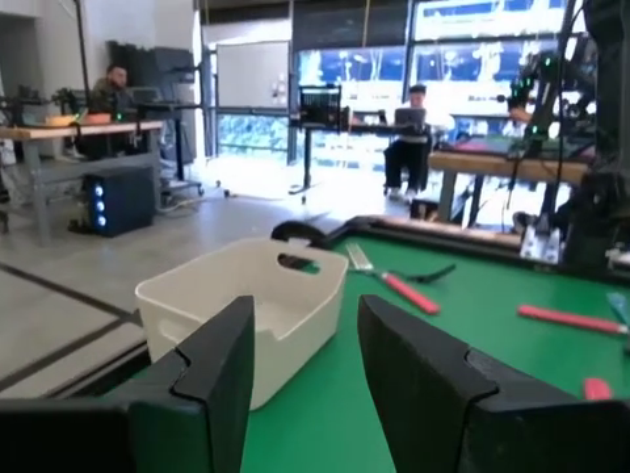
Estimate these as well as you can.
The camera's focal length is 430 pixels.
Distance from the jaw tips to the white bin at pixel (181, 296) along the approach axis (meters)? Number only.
0.295
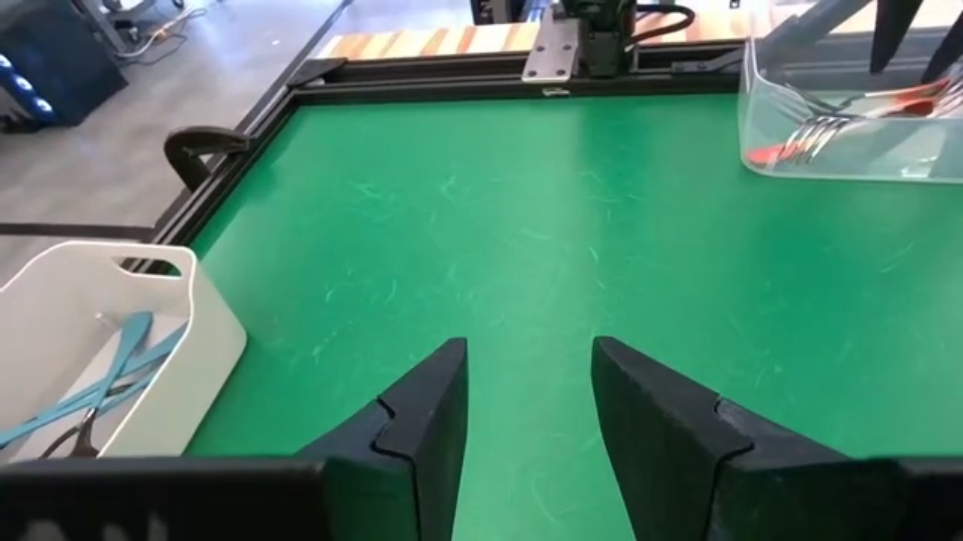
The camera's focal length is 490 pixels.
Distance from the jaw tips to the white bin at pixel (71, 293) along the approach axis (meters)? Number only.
0.234
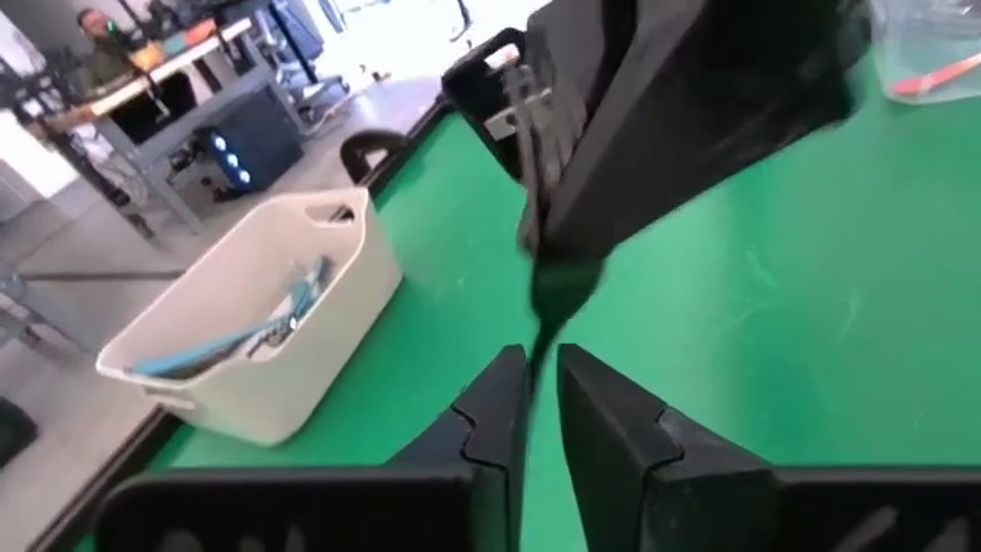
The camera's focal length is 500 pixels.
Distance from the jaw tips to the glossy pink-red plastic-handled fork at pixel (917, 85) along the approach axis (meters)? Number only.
0.298
